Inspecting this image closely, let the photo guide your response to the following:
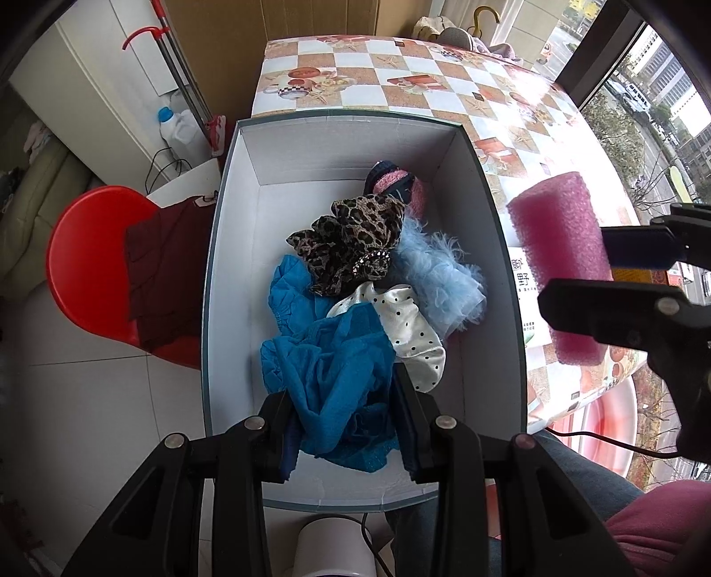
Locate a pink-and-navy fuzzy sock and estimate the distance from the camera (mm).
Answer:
(400, 186), 228 mm

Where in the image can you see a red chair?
[84,249]

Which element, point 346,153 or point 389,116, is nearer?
point 389,116

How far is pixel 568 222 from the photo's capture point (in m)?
0.06

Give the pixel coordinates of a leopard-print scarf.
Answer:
(350, 240)

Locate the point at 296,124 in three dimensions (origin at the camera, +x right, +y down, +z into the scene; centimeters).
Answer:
(-4.6, -15.5, 19.8)

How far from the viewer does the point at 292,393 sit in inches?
3.29

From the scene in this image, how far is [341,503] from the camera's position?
132 millimetres

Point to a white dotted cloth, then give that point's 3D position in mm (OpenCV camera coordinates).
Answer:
(409, 329), at (42, 19, 187)

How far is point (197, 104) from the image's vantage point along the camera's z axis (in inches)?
22.17

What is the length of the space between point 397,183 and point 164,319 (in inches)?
20.14

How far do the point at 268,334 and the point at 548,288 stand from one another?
223mm

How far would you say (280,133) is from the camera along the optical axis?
20.6cm

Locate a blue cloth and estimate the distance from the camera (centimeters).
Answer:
[328, 354], 9.5 centimeters

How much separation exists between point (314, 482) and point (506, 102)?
63.1 centimetres

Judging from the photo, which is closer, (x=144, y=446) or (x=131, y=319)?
(x=131, y=319)

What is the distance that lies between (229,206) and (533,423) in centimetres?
36.7

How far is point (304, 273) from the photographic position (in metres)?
0.23

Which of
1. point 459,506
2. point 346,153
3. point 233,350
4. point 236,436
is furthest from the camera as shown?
point 346,153

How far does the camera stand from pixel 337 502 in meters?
0.13

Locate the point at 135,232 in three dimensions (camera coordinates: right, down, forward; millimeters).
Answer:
(-464, -153, 446)

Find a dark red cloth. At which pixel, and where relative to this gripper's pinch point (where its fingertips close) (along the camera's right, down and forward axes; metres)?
[164, 275], offset (-0.383, -0.091, 0.344)

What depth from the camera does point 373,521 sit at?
0.68 m
